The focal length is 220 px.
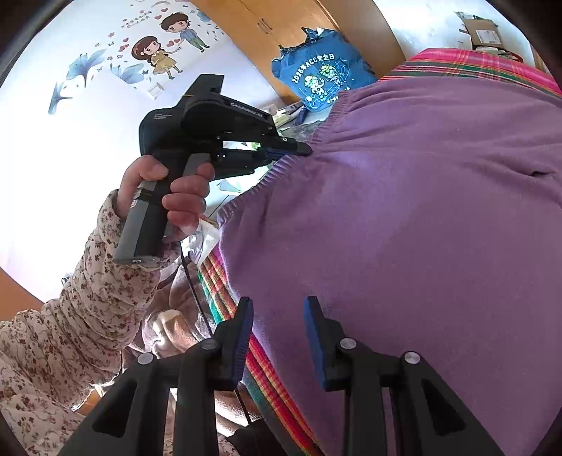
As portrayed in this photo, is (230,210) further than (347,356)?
Yes

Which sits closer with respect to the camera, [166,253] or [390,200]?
[390,200]

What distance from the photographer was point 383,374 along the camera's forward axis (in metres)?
0.063

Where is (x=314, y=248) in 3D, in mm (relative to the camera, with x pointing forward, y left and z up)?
(158, -26, -1)

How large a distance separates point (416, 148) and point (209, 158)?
0.184 meters

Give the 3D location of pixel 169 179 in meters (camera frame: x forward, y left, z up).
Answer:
(0.159, 0.092, 0.056)

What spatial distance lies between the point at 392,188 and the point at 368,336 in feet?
0.351

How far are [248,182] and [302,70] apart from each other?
1.373ft

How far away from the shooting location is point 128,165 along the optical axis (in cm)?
105.3

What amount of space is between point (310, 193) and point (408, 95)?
0.635 ft

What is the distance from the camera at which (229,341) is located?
0.081 meters

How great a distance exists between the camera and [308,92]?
0.573 meters

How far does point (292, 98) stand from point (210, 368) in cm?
164.4

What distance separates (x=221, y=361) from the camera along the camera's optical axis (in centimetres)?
7.1

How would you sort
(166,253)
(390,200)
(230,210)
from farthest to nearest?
(230,210)
(166,253)
(390,200)

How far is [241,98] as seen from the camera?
4.076 ft

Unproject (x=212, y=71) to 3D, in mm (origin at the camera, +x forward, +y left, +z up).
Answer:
(1052, 452, 1181)

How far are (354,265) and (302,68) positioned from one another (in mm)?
686

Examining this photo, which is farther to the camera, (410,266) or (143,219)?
(143,219)

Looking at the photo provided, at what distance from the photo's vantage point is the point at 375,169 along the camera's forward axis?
16.3cm

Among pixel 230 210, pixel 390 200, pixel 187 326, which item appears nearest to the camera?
pixel 390 200

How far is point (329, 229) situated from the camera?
0.524 feet

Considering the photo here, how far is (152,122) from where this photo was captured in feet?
0.441
